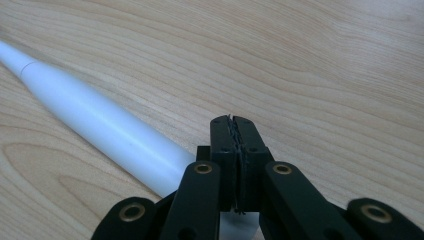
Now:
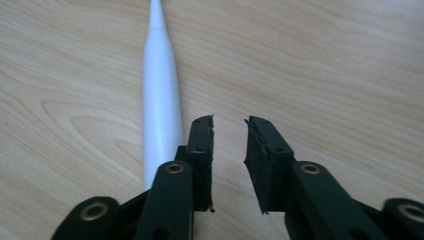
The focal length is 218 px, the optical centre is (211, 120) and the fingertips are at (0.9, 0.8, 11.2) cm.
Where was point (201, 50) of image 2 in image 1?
[172, 58]
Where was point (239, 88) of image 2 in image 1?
[216, 106]
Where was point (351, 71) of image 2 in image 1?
[351, 86]
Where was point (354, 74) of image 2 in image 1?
[355, 89]
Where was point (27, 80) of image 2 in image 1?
out of view
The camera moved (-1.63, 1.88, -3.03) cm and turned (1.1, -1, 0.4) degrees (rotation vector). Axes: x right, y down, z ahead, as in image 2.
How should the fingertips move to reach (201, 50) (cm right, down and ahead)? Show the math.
Match in image 1: (172, 58)
Lens distortion: small
Without the rotation = (172, 58) rotated by (-1.1, 1, -0.4) degrees = (176, 63)
Disparity in x = 176 - 201 = -25 px
Pixels from centre = 176 - 211 = -35 px
Depth = (focal length * move right - pixels from centre * move ahead) / disparity = (218 * (-1.63) - (-35) * (-3.03)) / (-25) = (-355.34 - 106.05) / (-25) = -461.39 / (-25) = 18.5 cm
Right of the camera = (x - centre x) * depth / focal length = (201 - 211) * 18.5 / 218 = -0.8 cm
Down from the camera = (y - centre y) * depth / focal length = (50 - 120) * 18.5 / 218 = -5.9 cm
Offset = (right, down, depth) - fingertips = (-0.8, -5.9, 18.5) - (0.9, 0.8, 11.2) = (-1.7, -6.7, 7.3) cm
Between the fingers? no
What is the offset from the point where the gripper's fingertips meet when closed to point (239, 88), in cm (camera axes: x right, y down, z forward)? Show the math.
Match in image 1: (216, 106)
Lens distortion: small
Without the rotation = (216, 106) rotated by (-1.1, 1, -0.4) degrees = (220, 110)
Disparity in y = 110 - 88 = 22 px
Pixels from centre = 110 - 120 = -10 px
Depth = (focal length * move down - pixels from centre * move ahead) / disparity = (218 * 1.88 - (-10) * (-3.03)) / 22 = (409.84 - 30.3) / 22 = 379.54 / 22 = 17.3 cm
Right of the camera = (x - centre x) * depth / focal length = (239 - 211) * 17.3 / 218 = 2.2 cm
Down from the camera = (y - centre y) * depth / focal length = (88 - 120) * 17.3 / 218 = -2.5 cm
Offset = (right, down, depth) - fingertips = (2.2, -2.5, 17.3) - (0.9, 0.8, 11.2) = (1.3, -3.3, 6.1) cm
Between the fingers? no
